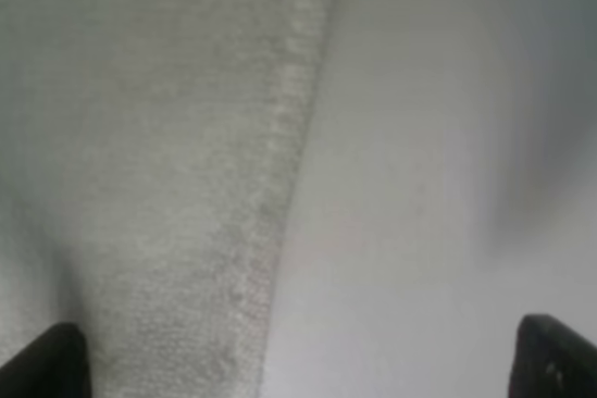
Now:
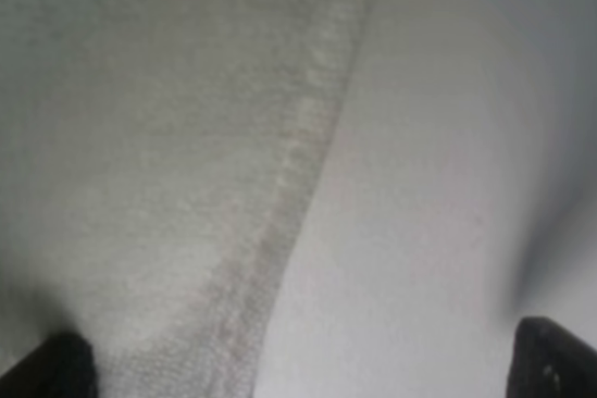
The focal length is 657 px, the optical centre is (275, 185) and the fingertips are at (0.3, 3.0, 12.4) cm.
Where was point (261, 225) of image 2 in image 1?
[257, 190]
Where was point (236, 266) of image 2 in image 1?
[237, 232]
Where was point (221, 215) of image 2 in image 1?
[218, 180]
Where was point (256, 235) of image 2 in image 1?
[253, 200]
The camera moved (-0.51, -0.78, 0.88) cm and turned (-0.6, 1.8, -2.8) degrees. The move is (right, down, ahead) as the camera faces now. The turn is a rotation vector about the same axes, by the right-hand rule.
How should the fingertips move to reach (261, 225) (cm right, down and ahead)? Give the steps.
In image 1: (257, 190)
Lens distortion: small
With the camera's turn undone = (257, 190) rotated by (0.6, -1.8, 2.8) degrees = (236, 182)
Shift in y = 182 − 225 = -43 px
Pixels from centre = 182 − 185 = -3 px
Depth = (focal length × move down − pixels from centre × move ahead) / shift = (657 × (-0.78) − (-3) × 0.88) / (-43) = (-512.46 − (-2.64)) / (-43) = -509.82 / (-43) = 11.9 cm
Right of the camera = (x − centre x) × depth / focal length = (261 − 275) × 11.9 / 657 = -0.3 cm
Down from the camera = (y − centre y) × depth / focal length = (225 − 185) × 11.9 / 657 = 0.7 cm
From the fingertips = (right, down, depth) − fingertips = (-0.3, 0.7, 11.9) − (0.3, 3.0, 12.4) = (-0.6, -2.3, -0.5) cm
Between the fingers? no
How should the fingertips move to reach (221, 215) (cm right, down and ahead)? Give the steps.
In image 1: (218, 180)
Lens distortion: small
With the camera's turn undone = (218, 180) rotated by (0.6, -1.8, 2.8) degrees = (198, 170)
Shift in y = 170 − 215 = -45 px
Pixels from centre = 170 − 185 = -15 px
Depth = (focal length × move down − pixels from centre × move ahead) / shift = (657 × (-0.78) − (-15) × 0.88) / (-45) = (-512.46 − (-13.2)) / (-45) = -499.26 / (-45) = 11.1 cm
Right of the camera = (x − centre x) × depth / focal length = (221 − 275) × 11.1 / 657 = -0.9 cm
Down from the camera = (y − centre y) × depth / focal length = (215 − 185) × 11.1 / 657 = 0.5 cm
From the fingertips = (right, down, depth) − fingertips = (-0.9, 0.5, 11.1) − (0.3, 3.0, 12.4) = (-1.2, -2.5, -1.3) cm
Between the fingers? no
